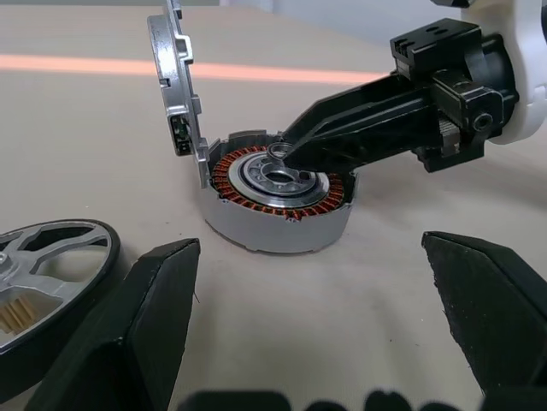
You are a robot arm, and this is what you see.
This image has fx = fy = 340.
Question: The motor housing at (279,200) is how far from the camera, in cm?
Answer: 16.3

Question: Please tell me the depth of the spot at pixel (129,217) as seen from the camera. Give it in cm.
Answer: 18.1

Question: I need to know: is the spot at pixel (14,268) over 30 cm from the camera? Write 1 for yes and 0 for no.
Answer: 0

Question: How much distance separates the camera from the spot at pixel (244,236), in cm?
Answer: 16.5

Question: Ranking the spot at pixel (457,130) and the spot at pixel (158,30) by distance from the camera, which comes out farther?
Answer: spot at pixel (457,130)

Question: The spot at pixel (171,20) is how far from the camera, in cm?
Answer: 11.7

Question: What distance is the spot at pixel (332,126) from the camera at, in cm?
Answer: 15.1

